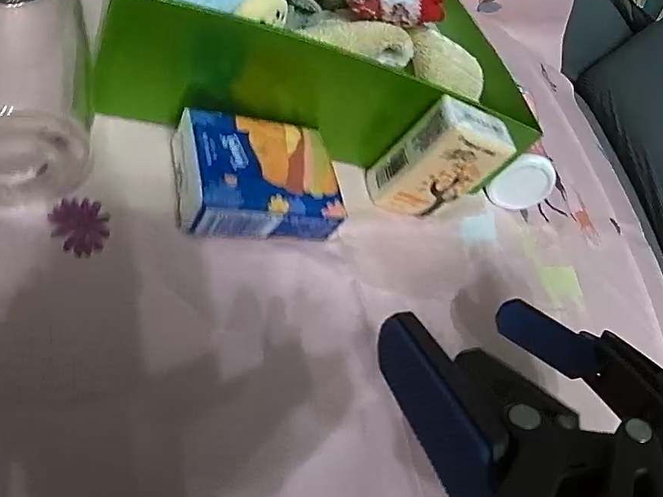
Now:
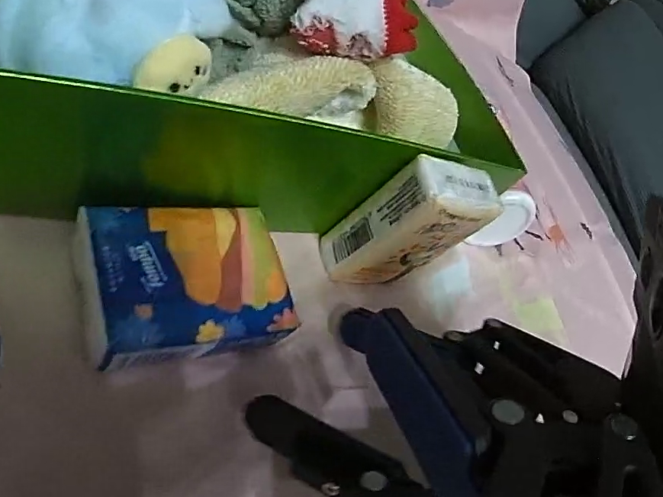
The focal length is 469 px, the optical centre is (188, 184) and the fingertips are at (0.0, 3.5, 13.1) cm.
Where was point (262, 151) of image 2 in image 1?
[322, 81]
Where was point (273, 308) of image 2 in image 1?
[327, 199]
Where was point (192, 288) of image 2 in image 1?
[266, 171]
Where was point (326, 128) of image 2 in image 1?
[370, 64]
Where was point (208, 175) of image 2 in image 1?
[281, 97]
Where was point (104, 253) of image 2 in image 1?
[202, 138]
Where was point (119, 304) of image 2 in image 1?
[213, 172]
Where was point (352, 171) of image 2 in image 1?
[391, 112]
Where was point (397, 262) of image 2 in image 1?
[428, 190]
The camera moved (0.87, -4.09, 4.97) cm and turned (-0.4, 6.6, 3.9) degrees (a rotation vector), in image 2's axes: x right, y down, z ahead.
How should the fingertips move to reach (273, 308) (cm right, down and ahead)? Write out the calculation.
Match in image 1: (327, 199)
Lens distortion: small
Corrected for the turn = (327, 199) rotated by (0.4, -6.6, -3.9) degrees = (271, 188)
Shift in y = 188 - 308 = -120 px
Pixels from centre = 188 - 184 = 4 px
Depth = (focal length × move down - pixels from centre × move ahead) / shift = (469 × (-4.09) - 4 × 4.97) / (-120) = (-1918.21 - 19.88) / (-120) = -1938.09 / (-120) = 16.2 cm
Right of the camera ≈ 3.0 cm
Down from the camera ≈ 4.5 cm
From the fingertips = (right, down, depth) - fingertips = (3.0, 4.5, 16.2) - (0.0, 3.5, 13.1) = (3.0, 1.0, 3.1) cm
If I closed now, would that point be between the fingertips? no
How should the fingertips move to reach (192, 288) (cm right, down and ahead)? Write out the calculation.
Match in image 1: (266, 171)
Lens distortion: small
Corrected for the turn = (266, 171) rotated by (0.4, -6.6, -3.9) degrees = (210, 165)
Shift in y = 165 - 288 = -123 px
Pixels from centre = 165 - 184 = -19 px
Depth = (focal length × move down - pixels from centre × move ahead) / shift = (469 × (-4.09) - (-19) × 4.97) / (-123) = (-1918.21 - (-94.43)) / (-123) = -1823.78 / (-123) = 14.8 cm
Right of the camera = (x - centre x) × depth / focal length = (192 - 188) × 14.8 / 469 = 0.1 cm
Down from the camera = (y - centre y) × depth / focal length = (288 - 184) × 14.8 / 469 = 3.3 cm
From the fingertips = (right, down, depth) - fingertips = (0.1, 3.3, 14.8) - (0.0, 3.5, 13.1) = (0.1, -0.2, 1.7) cm
If I closed now, would that point be between the fingertips? no
